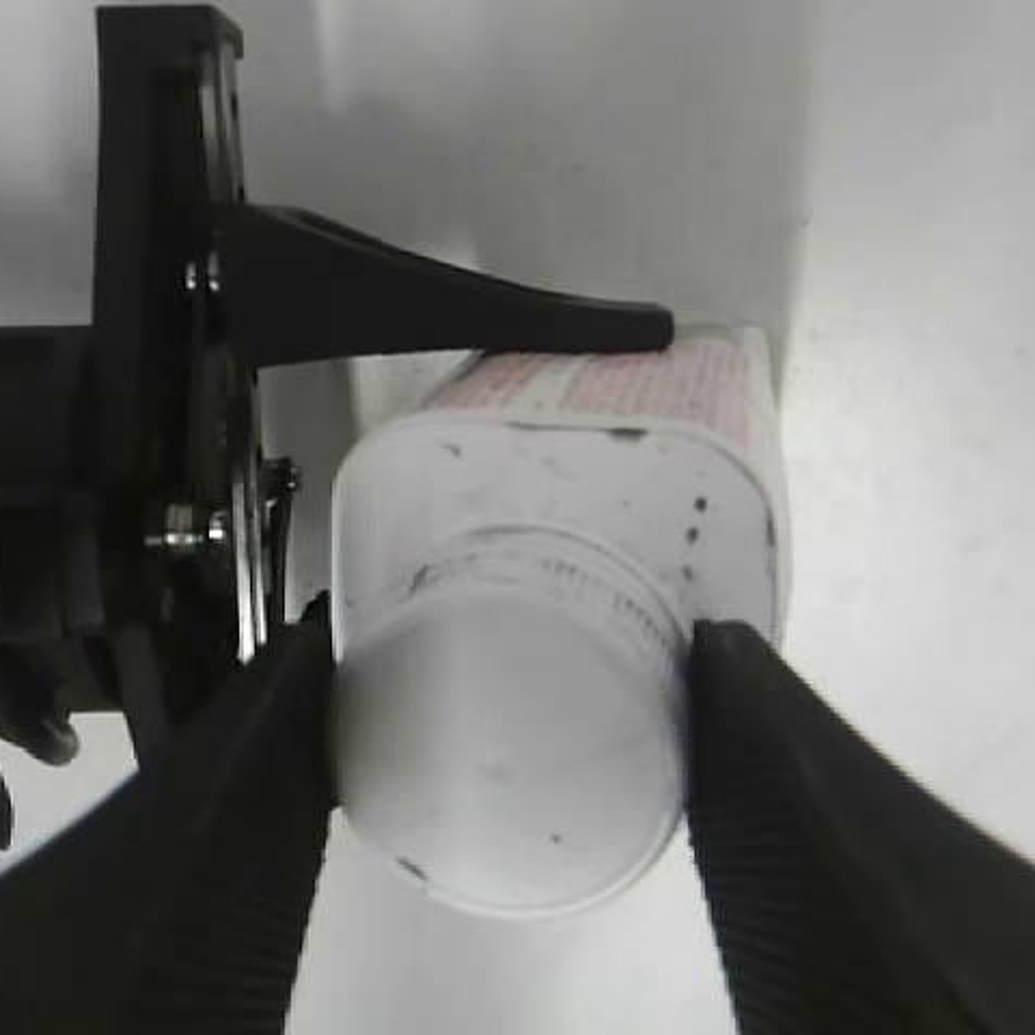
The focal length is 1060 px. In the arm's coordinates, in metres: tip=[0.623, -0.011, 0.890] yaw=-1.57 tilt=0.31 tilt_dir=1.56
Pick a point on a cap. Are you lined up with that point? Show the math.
Cap: pixel (507, 732)
Where the gripper would land: (514, 700)
Offset right in the image ≈ 0.004 m
Offset up in the image ≈ 0.008 m (as if seen from straight overhead; perspective puts the point's pixel below the landing spot)
Image right, in the arm's axes = (cos(yaw), sin(yaw)) = (cos(-1.57), sin(-1.57)) = (0.001, -1.000)
Image up, in the arm's axes = (-sin(yaw), cos(yaw)) = (1.000, 0.001)
Move = offset right × image right + offset up × image up = 0.004 × (0.001, -1.000) + 0.008 × (1.000, 0.001) = (0.008, -0.004) m
Target = tip + move = (0.623, -0.011) + (0.008, -0.004) = (0.631, -0.015) m
Distance to move = √(0.008² + (-0.004)²) = 0.009 m
Lined up (within 0.02 m)? 0.009 < 0.02, so yes
